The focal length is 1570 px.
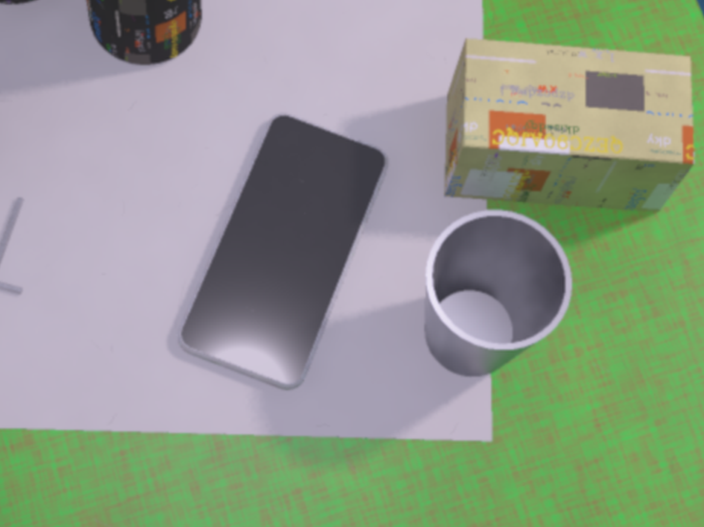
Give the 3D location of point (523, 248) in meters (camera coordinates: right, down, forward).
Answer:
(0.091, -0.008, 0.828)

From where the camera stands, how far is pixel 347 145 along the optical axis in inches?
35.66

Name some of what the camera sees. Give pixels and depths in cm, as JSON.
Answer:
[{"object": "hex key", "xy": [2, 249], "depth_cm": 87.2}, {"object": "cup", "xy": [493, 290], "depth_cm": 88.0}, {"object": "phone", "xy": [283, 252], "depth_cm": 88.1}]

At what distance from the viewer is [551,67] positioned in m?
0.859

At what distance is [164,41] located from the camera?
0.893 m

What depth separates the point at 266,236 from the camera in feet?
2.897

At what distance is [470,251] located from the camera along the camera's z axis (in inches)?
33.09

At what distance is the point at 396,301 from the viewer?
886 mm

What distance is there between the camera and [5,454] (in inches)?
33.03

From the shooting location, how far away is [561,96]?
33.62 inches
